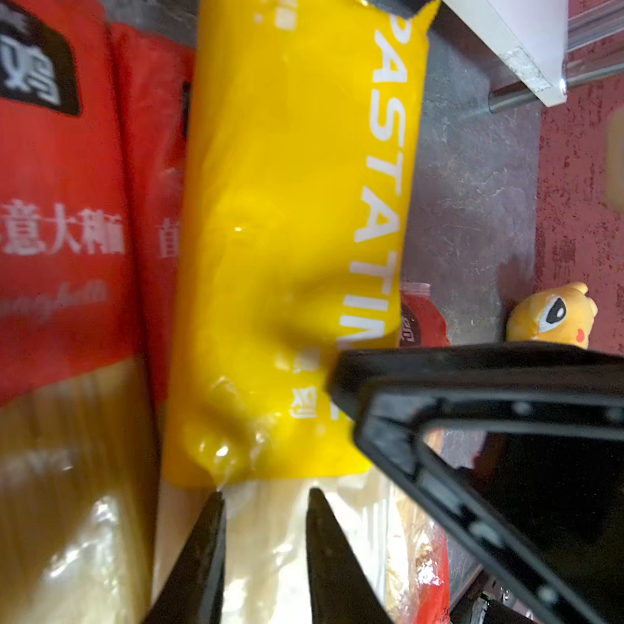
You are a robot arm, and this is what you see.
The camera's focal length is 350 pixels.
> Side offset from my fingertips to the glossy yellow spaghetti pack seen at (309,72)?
Right by 1.4cm
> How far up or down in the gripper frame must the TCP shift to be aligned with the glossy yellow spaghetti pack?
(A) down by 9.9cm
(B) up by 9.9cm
B
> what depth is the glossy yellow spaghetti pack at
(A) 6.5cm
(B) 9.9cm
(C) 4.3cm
B
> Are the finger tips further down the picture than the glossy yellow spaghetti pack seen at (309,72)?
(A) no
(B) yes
B
